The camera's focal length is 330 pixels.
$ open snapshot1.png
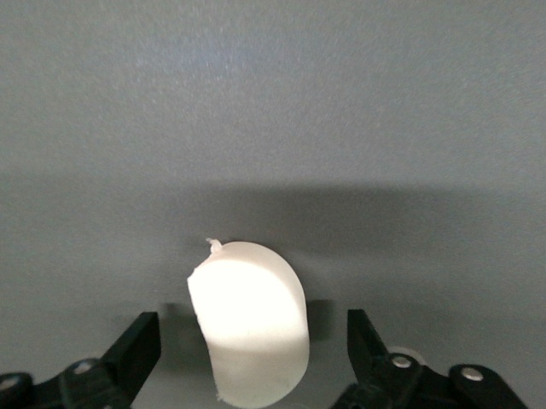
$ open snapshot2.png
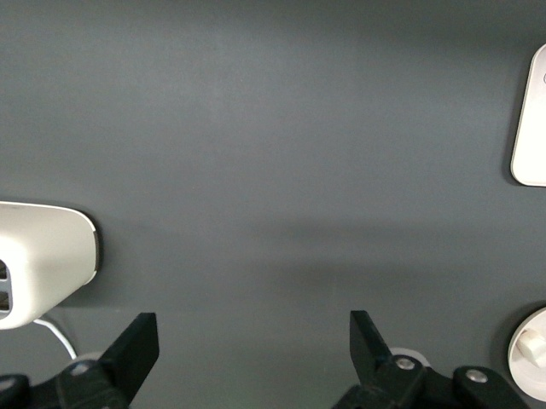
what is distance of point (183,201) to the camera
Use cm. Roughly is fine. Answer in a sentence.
The distance from the camera to point (183,201) comes out to 54 cm.
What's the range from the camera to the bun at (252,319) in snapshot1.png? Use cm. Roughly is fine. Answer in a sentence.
The estimated depth of the bun at (252,319) in snapshot1.png from the camera is 13 cm.
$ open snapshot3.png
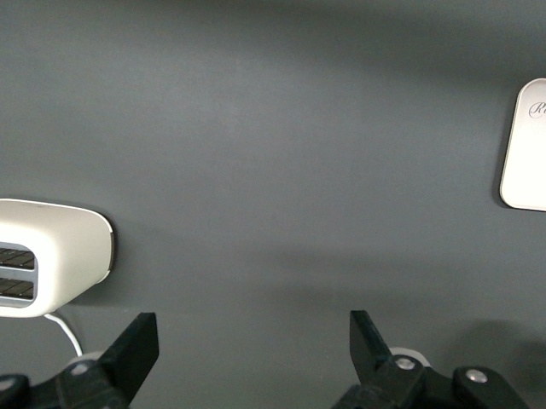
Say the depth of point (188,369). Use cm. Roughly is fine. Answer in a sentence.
The distance from the camera to point (188,369) comes out to 62 cm.
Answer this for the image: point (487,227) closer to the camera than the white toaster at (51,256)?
no
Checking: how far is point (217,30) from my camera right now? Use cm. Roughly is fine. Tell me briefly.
Point (217,30) is at a depth of 54 cm.
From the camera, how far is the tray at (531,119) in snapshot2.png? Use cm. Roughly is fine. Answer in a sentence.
The distance from the camera to the tray at (531,119) in snapshot2.png is 51 cm.
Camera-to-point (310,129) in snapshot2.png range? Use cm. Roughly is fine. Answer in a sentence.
The camera is separated from point (310,129) in snapshot2.png by 52 cm.
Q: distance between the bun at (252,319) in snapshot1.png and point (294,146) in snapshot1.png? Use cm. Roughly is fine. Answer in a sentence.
The distance of the bun at (252,319) in snapshot1.png from point (294,146) in snapshot1.png is about 7 cm.
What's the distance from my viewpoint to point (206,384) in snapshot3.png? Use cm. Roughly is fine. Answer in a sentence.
Seen from the camera, point (206,384) in snapshot3.png lies at a depth of 62 cm.
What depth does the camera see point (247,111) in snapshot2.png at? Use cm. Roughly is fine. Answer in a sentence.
Measured from the camera, point (247,111) in snapshot2.png is 51 cm away.
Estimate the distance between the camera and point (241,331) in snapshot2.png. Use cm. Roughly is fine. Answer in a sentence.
The image puts point (241,331) in snapshot2.png at a depth of 58 cm.
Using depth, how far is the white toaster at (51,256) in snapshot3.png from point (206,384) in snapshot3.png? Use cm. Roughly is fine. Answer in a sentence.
The estimated distance from point (206,384) in snapshot3.png to the white toaster at (51,256) in snapshot3.png is 37 cm.
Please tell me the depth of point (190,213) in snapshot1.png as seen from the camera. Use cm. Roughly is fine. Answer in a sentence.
From where the picture was taken, point (190,213) in snapshot1.png is about 14 cm away.
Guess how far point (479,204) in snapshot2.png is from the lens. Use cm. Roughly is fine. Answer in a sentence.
Judging by eye, point (479,204) in snapshot2.png is 54 cm from the camera.
